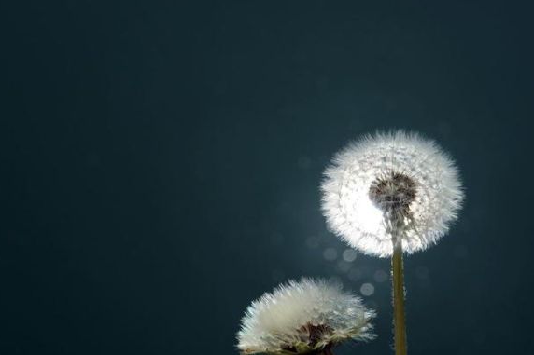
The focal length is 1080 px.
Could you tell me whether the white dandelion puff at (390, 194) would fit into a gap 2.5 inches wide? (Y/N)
Y
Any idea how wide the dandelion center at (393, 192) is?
Just about 0.6 inches.
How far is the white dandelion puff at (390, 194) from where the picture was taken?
Around 13.1 inches.
